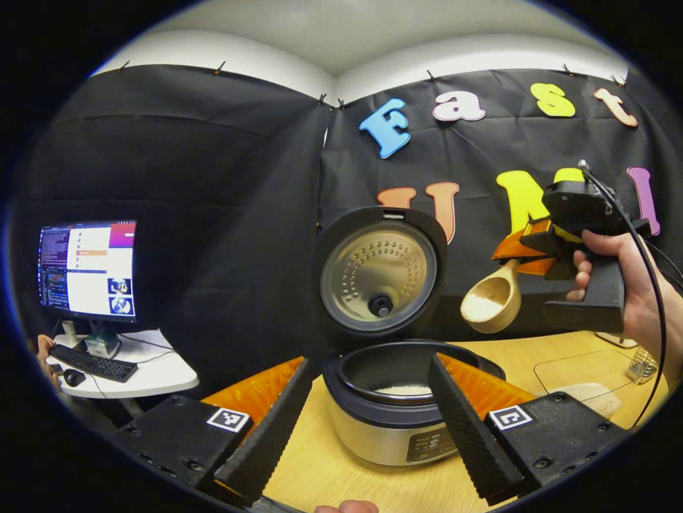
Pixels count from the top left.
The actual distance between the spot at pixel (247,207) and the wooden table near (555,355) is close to 1141 millimetres.
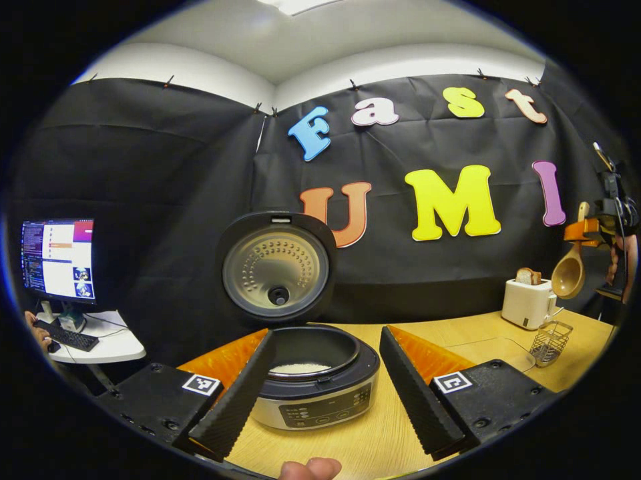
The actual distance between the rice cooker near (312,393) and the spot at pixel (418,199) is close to 697 millimetres.
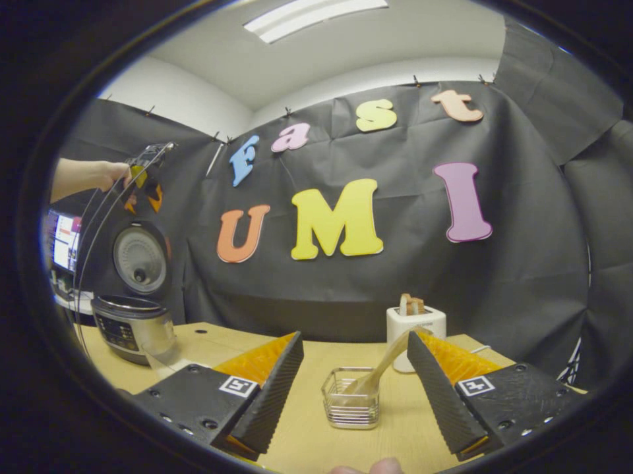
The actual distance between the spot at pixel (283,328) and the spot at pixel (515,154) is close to 1160 millimetres.
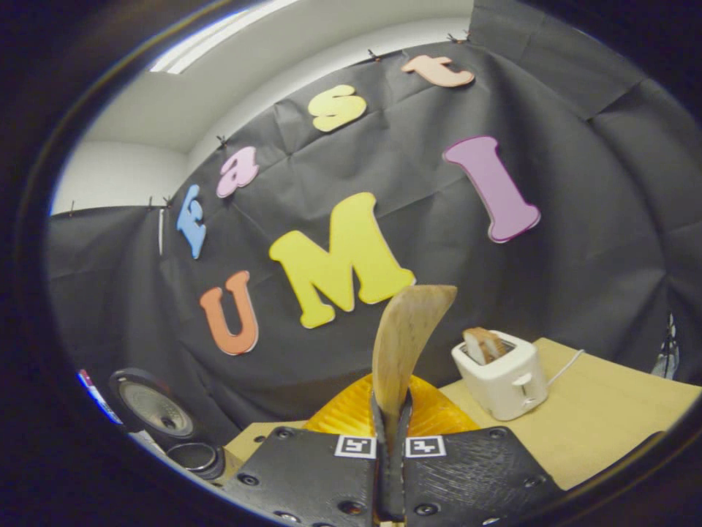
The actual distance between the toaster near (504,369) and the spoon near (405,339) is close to 351 millimetres.
